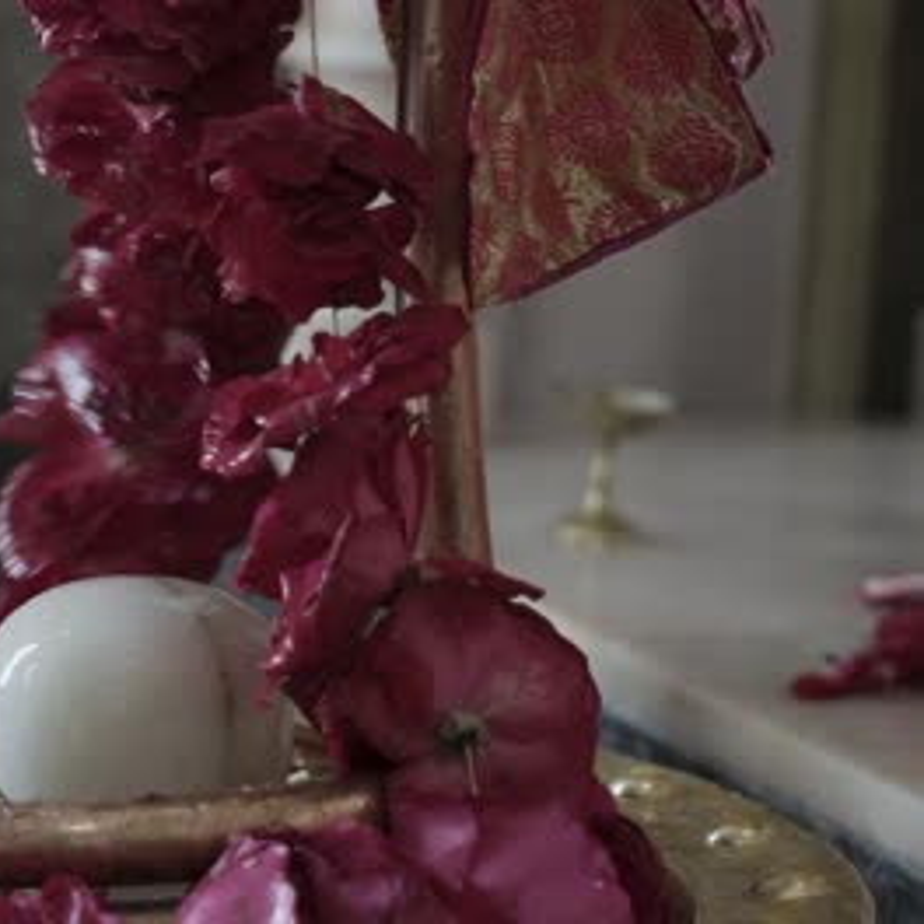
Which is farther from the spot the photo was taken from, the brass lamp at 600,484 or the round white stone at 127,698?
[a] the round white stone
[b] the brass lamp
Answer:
b
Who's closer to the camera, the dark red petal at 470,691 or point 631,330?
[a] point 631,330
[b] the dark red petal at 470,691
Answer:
b
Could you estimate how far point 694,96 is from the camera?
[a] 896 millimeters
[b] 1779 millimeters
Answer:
a
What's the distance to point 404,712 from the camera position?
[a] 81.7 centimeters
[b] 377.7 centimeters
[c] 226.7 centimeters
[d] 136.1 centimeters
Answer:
a
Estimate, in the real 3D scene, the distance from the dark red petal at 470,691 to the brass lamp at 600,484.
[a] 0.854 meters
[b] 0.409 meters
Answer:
a
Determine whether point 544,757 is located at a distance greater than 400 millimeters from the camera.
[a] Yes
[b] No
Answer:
a
